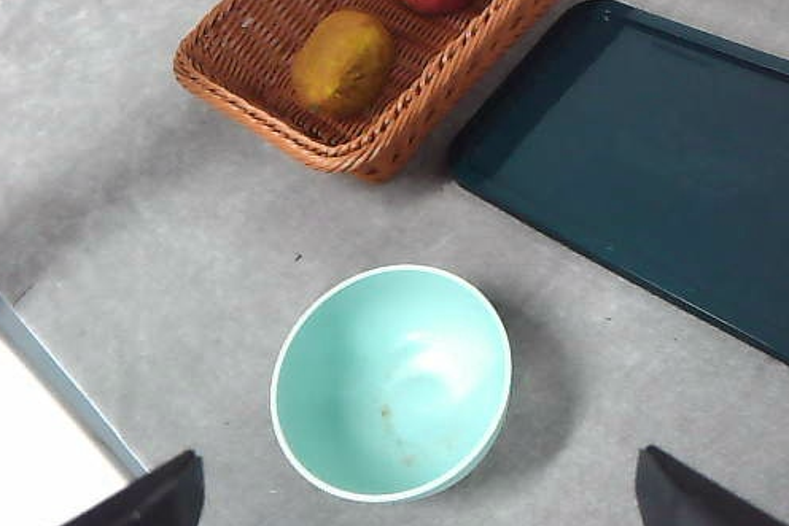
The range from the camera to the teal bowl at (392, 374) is 15.7 in.
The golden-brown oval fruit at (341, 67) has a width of 2.2 in.
